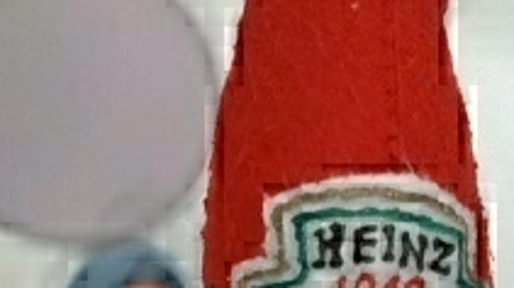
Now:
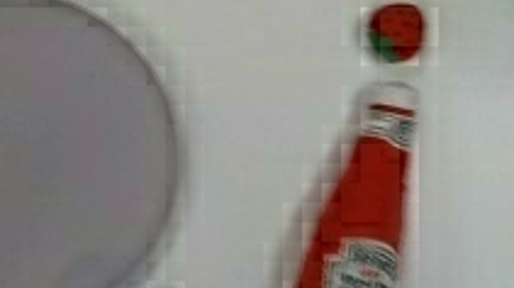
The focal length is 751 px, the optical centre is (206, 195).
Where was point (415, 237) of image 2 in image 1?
out of view
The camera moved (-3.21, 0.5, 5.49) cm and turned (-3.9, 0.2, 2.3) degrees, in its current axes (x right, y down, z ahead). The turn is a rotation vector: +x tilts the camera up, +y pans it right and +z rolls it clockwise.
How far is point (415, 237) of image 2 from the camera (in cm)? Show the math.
In image 1: out of view, so can't triangulate
Depth: about 53.3 cm
